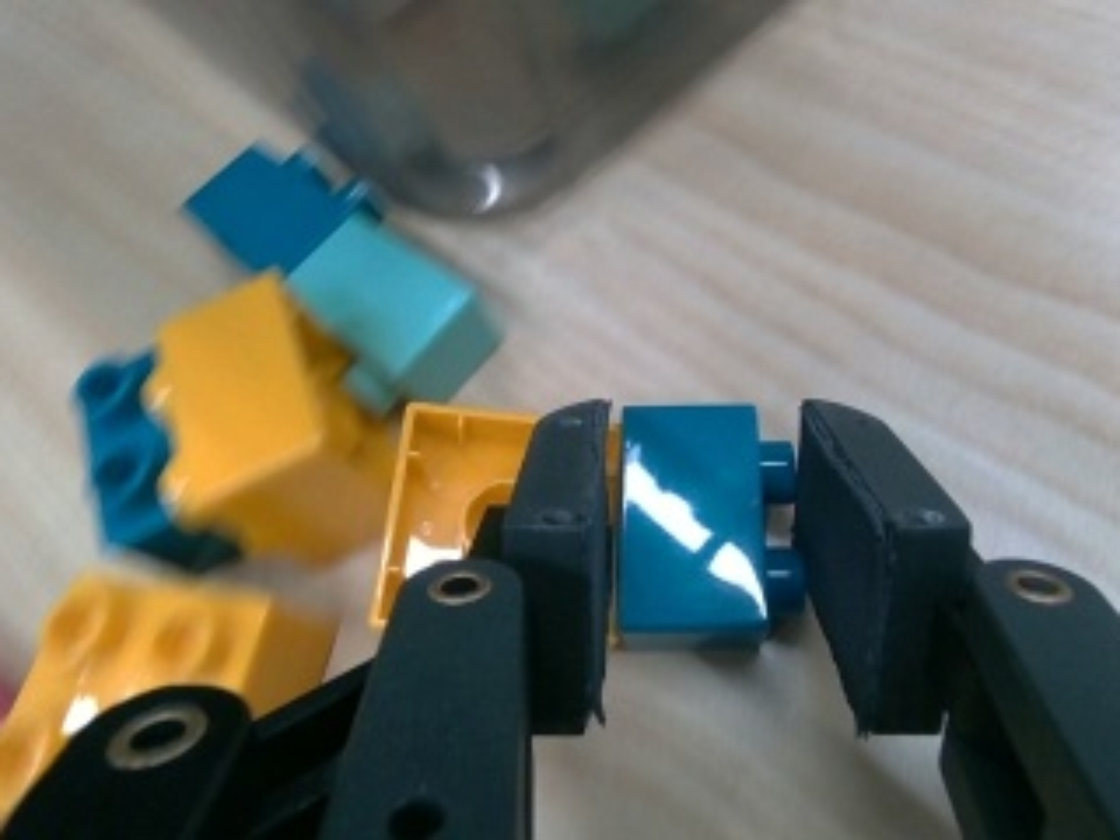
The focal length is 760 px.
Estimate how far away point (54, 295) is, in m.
0.157
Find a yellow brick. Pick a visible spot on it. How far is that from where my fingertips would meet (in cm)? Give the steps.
Where the fingertips would meet: pixel (702, 464), depth: about 11.2 cm
Yellow brick: pixel (274, 477), depth: about 9.7 cm
Ahead = object depth - fingertip depth = 9.7 - 11.2 = -1.5 cm
Right of the fingertips: about -5.6 cm
Down from the fingertips: about 0.1 cm
Total distance = sqrt(ahead^2 + right^2 + down^2) = sqrt((-1.5)^2 + (-5.6)^2 + 0.1^2) = 5.8 cm
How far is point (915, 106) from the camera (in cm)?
14.7
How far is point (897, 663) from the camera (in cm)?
7.2
